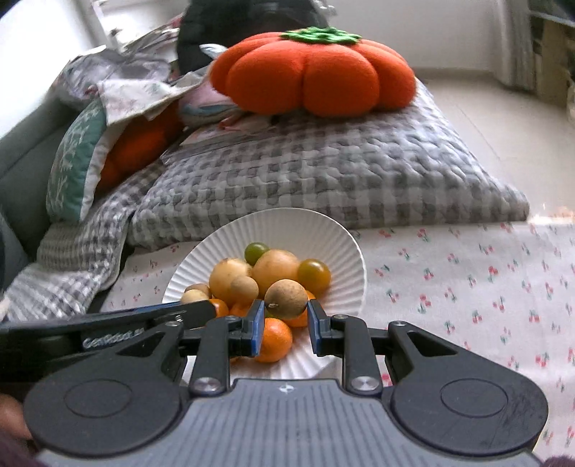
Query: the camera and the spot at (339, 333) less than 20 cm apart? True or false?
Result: True
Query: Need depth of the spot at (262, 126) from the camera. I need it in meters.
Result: Approximately 0.422 m
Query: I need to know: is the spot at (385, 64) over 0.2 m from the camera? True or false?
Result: True
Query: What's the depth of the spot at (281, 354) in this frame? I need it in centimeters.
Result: Approximately 19.4 cm
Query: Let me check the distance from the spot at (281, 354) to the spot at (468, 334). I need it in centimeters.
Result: Approximately 16.7 cm
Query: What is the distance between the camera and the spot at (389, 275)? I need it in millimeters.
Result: Approximately 252 mm
